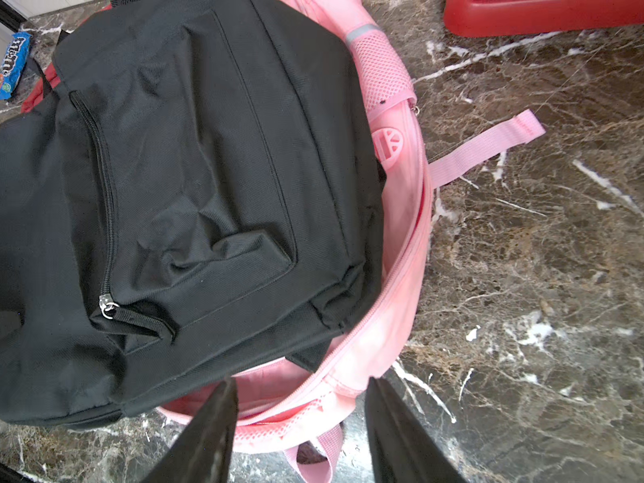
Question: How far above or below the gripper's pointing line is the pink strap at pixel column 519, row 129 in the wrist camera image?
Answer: 6 cm up

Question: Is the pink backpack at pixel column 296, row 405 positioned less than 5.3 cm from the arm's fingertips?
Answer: nope

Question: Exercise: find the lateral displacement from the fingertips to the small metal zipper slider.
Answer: 15 cm to the left

